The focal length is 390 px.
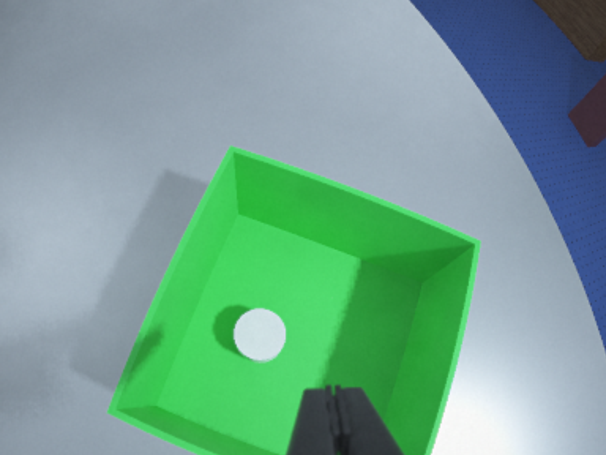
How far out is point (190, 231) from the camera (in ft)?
0.601

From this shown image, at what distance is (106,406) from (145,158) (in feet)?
0.616

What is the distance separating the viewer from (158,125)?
0.303 metres

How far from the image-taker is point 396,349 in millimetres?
246

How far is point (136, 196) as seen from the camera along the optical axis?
0.274 metres

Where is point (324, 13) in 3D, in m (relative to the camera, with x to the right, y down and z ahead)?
(0.025, -0.241, 0.392)

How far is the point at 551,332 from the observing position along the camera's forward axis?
268 mm

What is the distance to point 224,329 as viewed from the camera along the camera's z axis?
0.783 ft

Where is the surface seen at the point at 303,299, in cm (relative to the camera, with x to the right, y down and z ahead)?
(0.1, 4.7, 25.3)

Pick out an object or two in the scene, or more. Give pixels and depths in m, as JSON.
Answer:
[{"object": "bin", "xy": [333, 300], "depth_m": 0.255}, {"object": "cap", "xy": [259, 335], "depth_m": 0.217}]

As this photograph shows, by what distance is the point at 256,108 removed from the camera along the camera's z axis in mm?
320

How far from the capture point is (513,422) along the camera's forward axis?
0.235 m

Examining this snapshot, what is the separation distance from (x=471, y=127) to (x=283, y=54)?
0.631 ft

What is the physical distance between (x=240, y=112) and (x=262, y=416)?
0.236 meters
